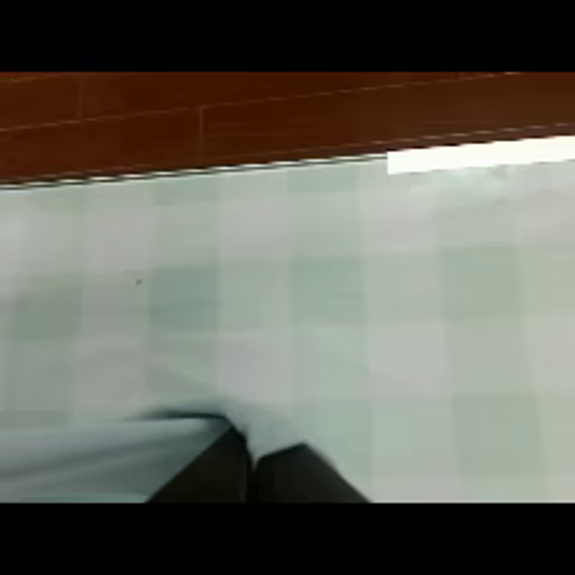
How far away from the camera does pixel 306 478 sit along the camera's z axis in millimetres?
144

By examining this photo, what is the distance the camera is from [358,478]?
0.942ft

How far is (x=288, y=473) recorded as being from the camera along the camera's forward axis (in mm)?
147

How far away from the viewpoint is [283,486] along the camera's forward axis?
14.4 cm

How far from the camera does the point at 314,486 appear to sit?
139mm
